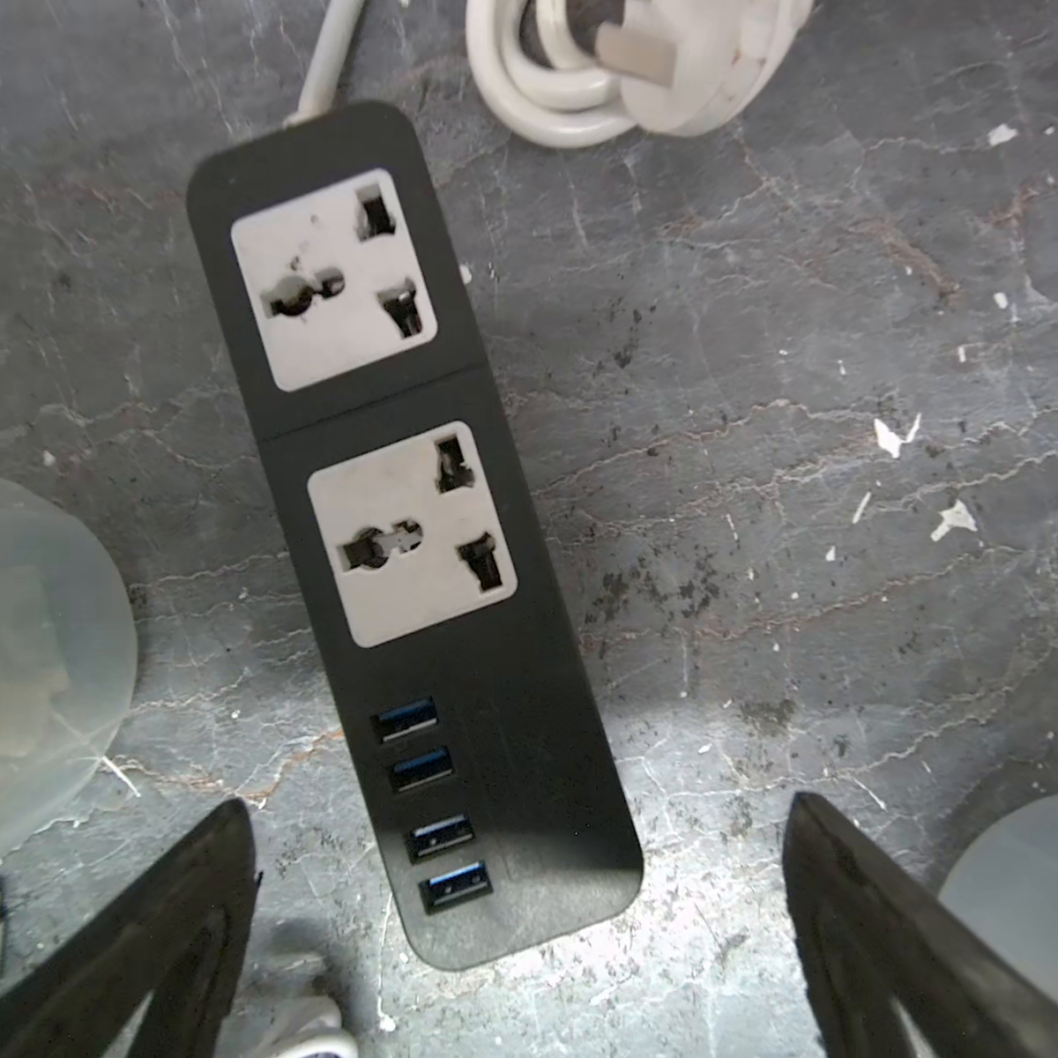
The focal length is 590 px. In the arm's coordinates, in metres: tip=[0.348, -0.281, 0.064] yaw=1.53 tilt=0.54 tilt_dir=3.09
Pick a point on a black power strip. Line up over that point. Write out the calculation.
Black power strip: pixel (512, 857)
Going straight down, the gripper lands at: (519, 796)
Offset right in the image ≈ -0.002 m
Offset up in the image ≈ -0.011 m
Image right, in the arm's axes = (cos(yaw), sin(yaw)) = (cos(1.53), sin(1.53)) = (0.041, 0.999)
Image up, in the arm's axes = (-sin(yaw), cos(yaw)) = (-0.999, 0.041)
Move = offset right × image right + offset up × image up = -0.002 × (0.041, 0.999) + (-0.011) × (-0.999, 0.041) = (0.011, -0.002) m
Target = tip + move = (0.348, -0.281) + (0.011, -0.002) = (0.359, -0.283) m
Distance to move = √(0.011² + (-0.002)²) = 0.011 m
Already lined up (within 0.02 m)? 0.011 < 0.02, so yes
